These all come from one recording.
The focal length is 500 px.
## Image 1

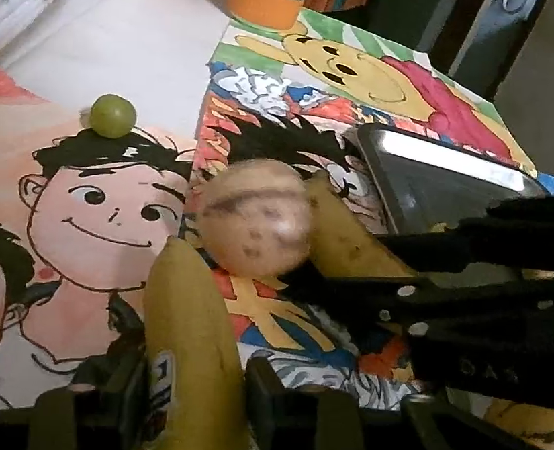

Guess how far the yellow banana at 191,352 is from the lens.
13.9cm
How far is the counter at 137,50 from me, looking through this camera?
36.5cm
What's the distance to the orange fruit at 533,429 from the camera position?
16.7cm
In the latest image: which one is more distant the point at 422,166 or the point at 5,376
the point at 422,166
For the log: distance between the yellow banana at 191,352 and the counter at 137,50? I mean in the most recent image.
29.8cm
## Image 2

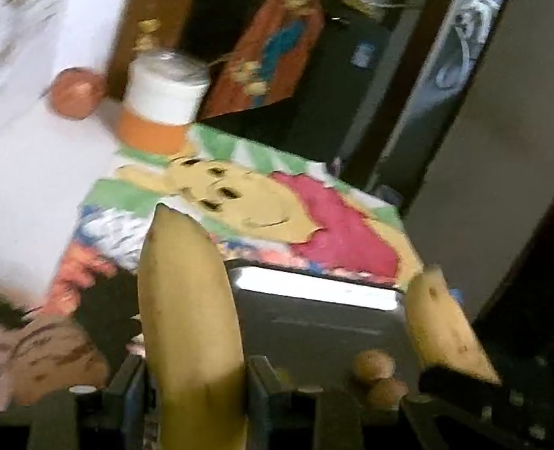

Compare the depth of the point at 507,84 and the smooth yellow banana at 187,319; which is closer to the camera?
the smooth yellow banana at 187,319
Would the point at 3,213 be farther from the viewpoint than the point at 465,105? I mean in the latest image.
no
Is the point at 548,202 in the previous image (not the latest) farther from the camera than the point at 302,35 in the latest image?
no
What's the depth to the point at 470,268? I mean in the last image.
137.1cm
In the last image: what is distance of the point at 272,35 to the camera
107.6cm
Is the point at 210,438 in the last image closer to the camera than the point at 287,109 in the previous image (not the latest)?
yes
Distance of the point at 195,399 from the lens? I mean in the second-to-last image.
12.6cm
